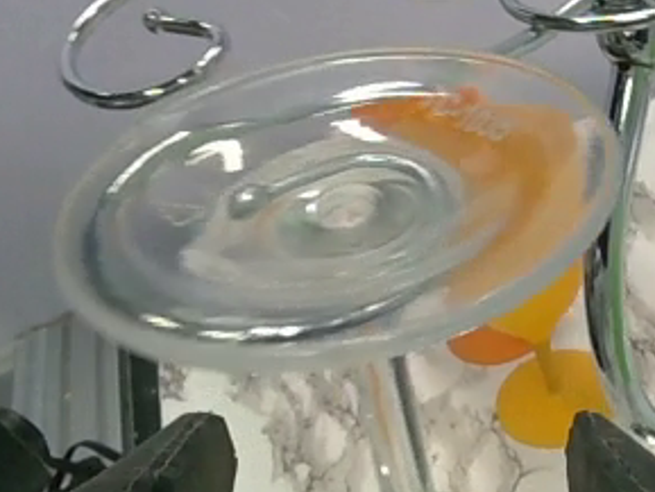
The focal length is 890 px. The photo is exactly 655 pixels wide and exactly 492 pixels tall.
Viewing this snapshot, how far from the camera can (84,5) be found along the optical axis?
0.646 m

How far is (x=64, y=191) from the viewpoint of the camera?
71.3 cm

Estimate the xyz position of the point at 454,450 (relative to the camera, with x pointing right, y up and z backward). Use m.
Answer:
(0.074, -0.119, -0.508)

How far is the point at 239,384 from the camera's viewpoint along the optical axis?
24.98 inches

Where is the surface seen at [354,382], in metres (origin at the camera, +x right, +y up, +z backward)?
(0.019, -0.090, -0.583)

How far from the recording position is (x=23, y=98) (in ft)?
2.203

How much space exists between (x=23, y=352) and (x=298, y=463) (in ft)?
1.038

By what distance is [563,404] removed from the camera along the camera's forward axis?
494 millimetres

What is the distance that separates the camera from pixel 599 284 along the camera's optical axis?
0.196 m

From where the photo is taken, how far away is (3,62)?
0.656 meters

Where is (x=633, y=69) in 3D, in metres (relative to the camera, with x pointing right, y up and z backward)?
(0.064, 0.037, -0.182)

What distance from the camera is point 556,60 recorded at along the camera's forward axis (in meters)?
0.729

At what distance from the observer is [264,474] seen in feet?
1.809
